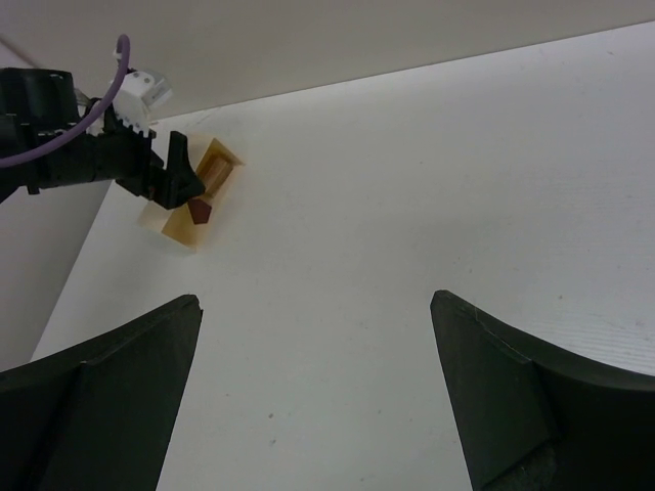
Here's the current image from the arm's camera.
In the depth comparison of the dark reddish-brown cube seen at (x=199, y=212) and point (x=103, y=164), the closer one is point (x=103, y=164).
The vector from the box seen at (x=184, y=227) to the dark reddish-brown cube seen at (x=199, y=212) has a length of 0.03 metres.
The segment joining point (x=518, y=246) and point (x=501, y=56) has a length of 0.26 metres.
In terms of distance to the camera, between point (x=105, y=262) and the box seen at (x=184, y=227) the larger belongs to point (x=105, y=262).
